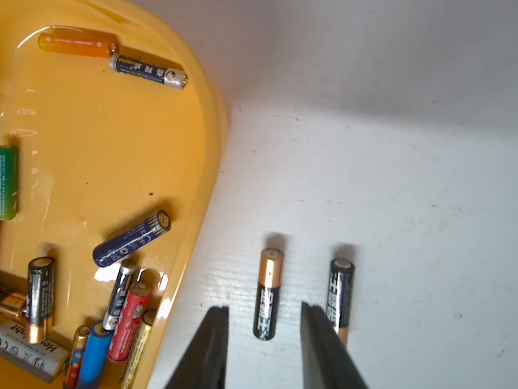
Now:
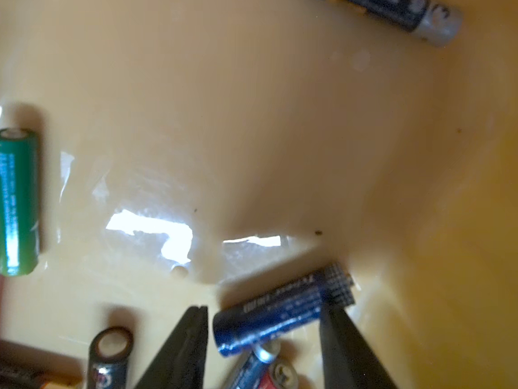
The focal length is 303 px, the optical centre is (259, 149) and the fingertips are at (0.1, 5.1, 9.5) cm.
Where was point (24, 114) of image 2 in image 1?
[11, 138]
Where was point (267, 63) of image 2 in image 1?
[110, 106]
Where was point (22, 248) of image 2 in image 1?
[7, 204]
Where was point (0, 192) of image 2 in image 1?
out of view
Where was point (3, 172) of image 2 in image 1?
[0, 163]
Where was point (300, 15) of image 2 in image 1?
[120, 82]
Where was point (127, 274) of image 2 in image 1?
[56, 225]
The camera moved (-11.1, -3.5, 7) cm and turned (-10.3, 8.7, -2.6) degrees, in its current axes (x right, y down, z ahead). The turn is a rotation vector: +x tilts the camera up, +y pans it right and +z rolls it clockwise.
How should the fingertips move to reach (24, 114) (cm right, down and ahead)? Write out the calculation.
Same point in image 1: (11, 138)
Lens distortion: small
With the camera's turn undone = (11, 138) rotated by (10.3, -8.7, 2.6) degrees = (-85, 61)
Shift in x = -85 - 24 = -109 px
Pixels from centre = -85 - 259 = -344 px
Depth = (focal length * move right - pixels from centre * move ahead) / shift = (303 * (-11.1) - (-344) * 7) / (-109) = (-3363.3 - (-2408)) / (-109) = -955.3 / (-109) = 8.8 cm
Right of the camera = (x - centre x) * depth / focal length = (24 - 259) * 8.8 / 303 = -6.8 cm
Down from the camera = (y - centre y) * depth / focal length = (114 - 149) * 8.8 / 303 = -1.0 cm
Offset = (right, down, depth) - fingertips = (-6.8, -1.0, 8.8) - (0.1, 5.1, 9.5) = (-6.9, -6.1, -0.7) cm
Would closing now pinch that exact spot? no
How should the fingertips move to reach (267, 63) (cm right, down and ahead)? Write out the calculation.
Same point in image 1: (110, 106)
Lens distortion: small
With the camera's turn undone = (110, 106) rotated by (10.3, -8.7, 2.6) degrees = (42, 32)
Shift in x = 42 - 267 = -225 px
Pixels from centre = 42 - 259 = -217 px
Depth = (focal length * move right - pixels from centre * move ahead) / shift = (303 * (-11.1) - (-217) * 7) / (-225) = (-3363.3 - (-1519)) / (-225) = -1844.3 / (-225) = 8.2 cm
Right of the camera = (x - centre x) * depth / focal length = (267 - 259) * 8.2 / 303 = 0.2 cm
Down from the camera = (y - centre y) * depth / focal length = (63 - 149) * 8.2 / 303 = -2.3 cm
Offset = (right, down, depth) - fingertips = (0.2, -2.3, 8.2) - (0.1, 5.1, 9.5) = (0.1, -7.4, -1.3) cm
Would closing now pinch that exact spot? no
